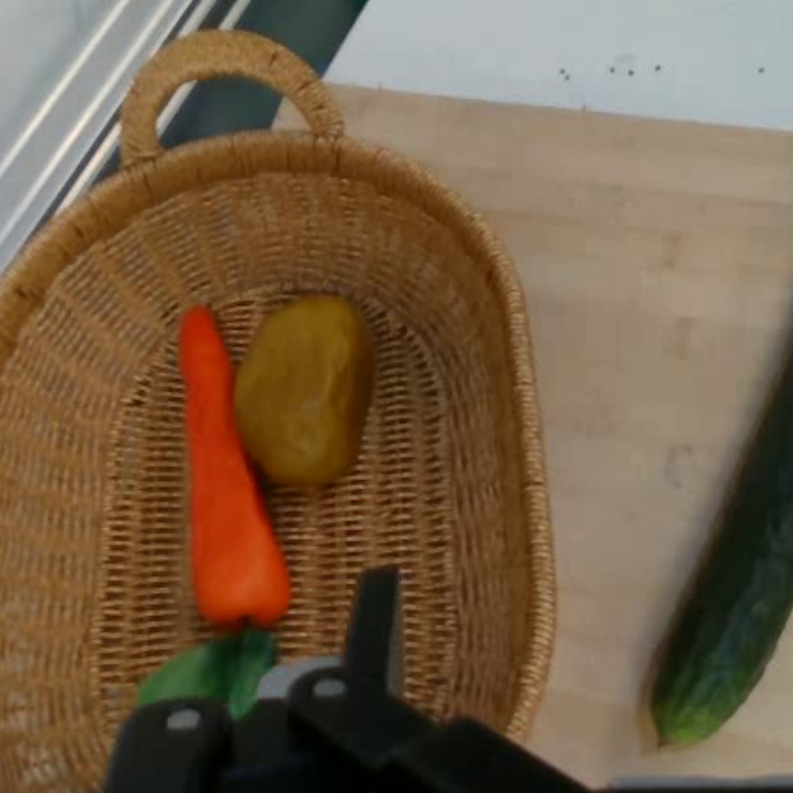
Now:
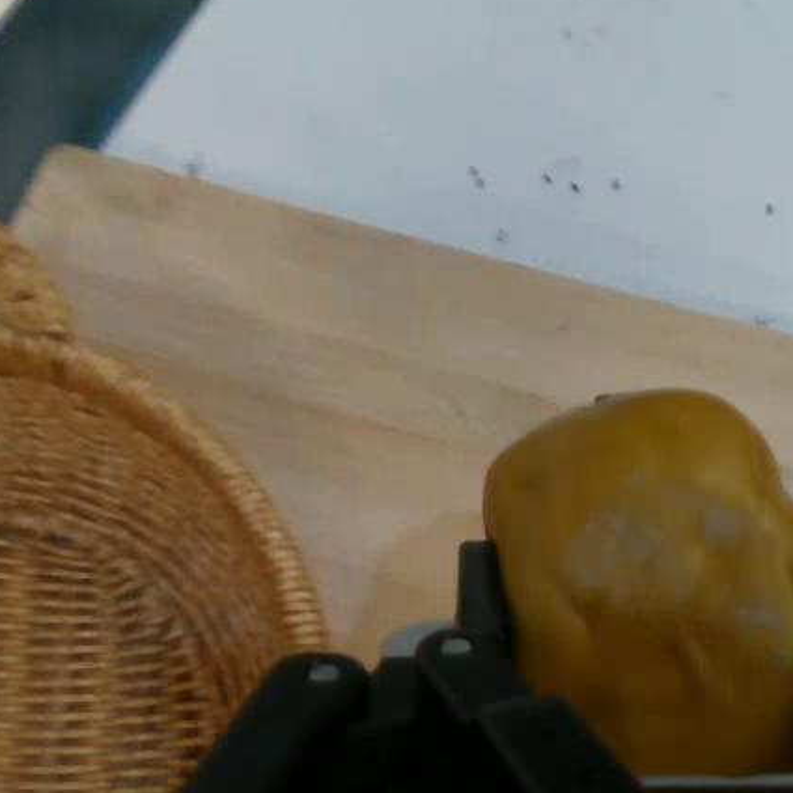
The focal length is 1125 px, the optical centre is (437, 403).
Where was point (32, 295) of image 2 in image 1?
[324, 107]
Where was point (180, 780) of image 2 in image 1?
[422, 408]
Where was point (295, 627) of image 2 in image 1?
[495, 256]
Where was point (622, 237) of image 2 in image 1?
[665, 97]
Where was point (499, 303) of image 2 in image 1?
[588, 135]
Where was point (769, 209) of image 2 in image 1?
[761, 69]
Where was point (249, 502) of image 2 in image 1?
[459, 201]
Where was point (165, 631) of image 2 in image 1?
[403, 332]
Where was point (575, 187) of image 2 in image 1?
[631, 72]
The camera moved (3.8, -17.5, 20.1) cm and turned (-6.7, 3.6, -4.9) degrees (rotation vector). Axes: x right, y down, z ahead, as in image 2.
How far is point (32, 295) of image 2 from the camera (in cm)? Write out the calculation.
Match in image 1: (324, 107)
Lens distortion: small
With the camera's turn undone = (324, 107) rotated by (6.7, -3.6, 4.9) degrees = (279, -54)
Shift in y = -54 - 295 = -349 px
Pixels from centre = -54 - 403 = -457 px
Depth = (focal length * move down - pixels from centre * move ahead) / shift = (1125 * (-17.5) - (-457) * 20.1) / (-349) = (-19687.5 - (-9185.7)) / (-349) = -10501.8 / (-349) = 30.1 cm
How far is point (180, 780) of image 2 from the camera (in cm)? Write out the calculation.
Match in image 1: (422, 408)
Lens distortion: small
With the camera's turn undone = (422, 408) rotated by (6.7, -3.6, 4.9) degrees = (356, 271)
Shift in y = 271 - 780 = -509 px
Pixels from centre = 271 - 403 = -132 px
Depth = (focal length * move down - pixels from centre * move ahead) / shift = (1125 * (-17.5) - (-132) * 20.1) / (-509) = (-19687.5 - (-2653.2)) / (-509) = -17034.3 / (-509) = 33.5 cm
